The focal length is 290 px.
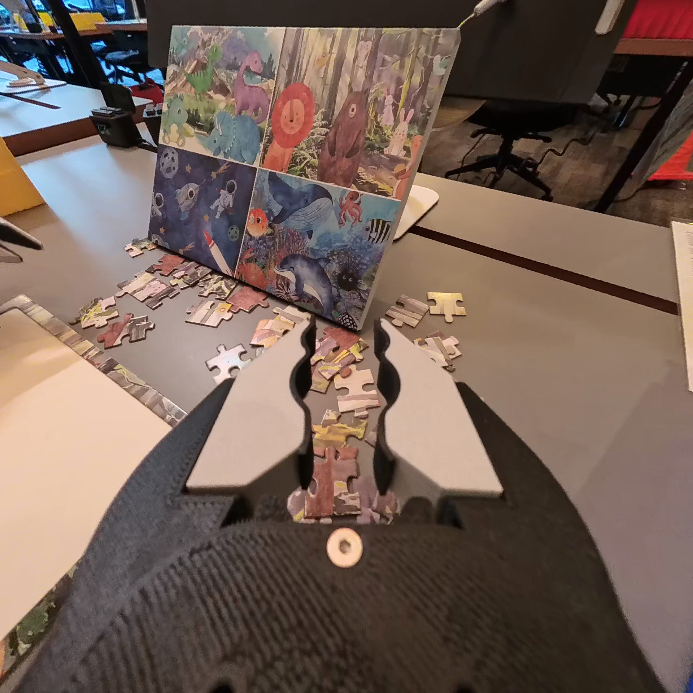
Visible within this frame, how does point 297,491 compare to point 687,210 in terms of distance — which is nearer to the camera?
point 297,491

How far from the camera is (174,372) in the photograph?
24.2 cm

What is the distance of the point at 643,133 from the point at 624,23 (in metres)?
1.68

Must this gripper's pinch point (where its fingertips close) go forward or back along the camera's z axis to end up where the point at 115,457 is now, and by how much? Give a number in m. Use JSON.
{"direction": "forward", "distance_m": 0.045}

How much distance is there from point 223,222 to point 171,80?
16.2cm

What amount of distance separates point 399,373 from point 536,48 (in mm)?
264

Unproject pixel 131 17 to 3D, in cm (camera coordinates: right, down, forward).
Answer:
(-160.4, -244.8, 216.6)

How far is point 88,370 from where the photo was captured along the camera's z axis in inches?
9.62

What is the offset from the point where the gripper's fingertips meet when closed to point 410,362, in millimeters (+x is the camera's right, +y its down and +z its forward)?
(22, 20, -51)

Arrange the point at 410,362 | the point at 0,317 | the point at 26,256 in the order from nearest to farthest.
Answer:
the point at 410,362
the point at 0,317
the point at 26,256

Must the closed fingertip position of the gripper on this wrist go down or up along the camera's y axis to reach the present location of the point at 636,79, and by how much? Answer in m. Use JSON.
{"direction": "up", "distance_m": 0.937}

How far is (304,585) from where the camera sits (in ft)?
0.15

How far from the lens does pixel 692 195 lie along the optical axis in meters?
1.84

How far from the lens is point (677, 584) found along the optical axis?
14.9cm

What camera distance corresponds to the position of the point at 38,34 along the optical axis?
105.83 inches

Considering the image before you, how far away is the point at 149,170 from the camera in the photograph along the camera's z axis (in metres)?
0.52

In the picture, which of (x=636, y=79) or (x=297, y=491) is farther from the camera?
(x=636, y=79)

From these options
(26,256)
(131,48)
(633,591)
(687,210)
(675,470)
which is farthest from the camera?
(131,48)

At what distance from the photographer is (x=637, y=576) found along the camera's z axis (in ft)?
0.50

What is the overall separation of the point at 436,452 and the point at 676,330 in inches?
13.01

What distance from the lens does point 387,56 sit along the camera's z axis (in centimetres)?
21.6

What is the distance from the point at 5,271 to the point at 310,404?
40.7cm

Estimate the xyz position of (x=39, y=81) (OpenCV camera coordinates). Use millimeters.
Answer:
(-940, -810, 889)

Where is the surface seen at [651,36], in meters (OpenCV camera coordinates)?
(0.978, -0.994, 0.932)

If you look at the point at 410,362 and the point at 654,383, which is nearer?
the point at 410,362

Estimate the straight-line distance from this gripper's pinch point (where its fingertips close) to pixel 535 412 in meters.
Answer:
0.16

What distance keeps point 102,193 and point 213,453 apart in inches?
23.56
